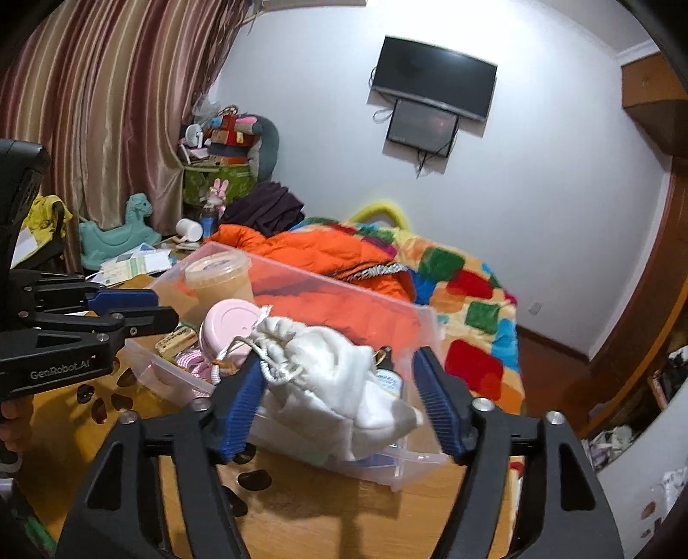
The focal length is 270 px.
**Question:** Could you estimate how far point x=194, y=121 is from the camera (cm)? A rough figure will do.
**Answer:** 154 centimeters or so.

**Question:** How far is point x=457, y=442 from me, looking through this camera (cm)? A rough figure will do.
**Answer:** Its depth is about 6 centimeters.

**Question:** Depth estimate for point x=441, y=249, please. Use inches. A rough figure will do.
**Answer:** Maybe 37 inches.

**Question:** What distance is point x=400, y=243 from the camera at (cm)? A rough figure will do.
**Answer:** About 100 centimeters.

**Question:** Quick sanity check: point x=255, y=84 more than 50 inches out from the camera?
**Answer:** Yes

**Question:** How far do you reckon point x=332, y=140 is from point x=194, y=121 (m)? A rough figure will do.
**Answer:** The distance is about 1.11 meters.

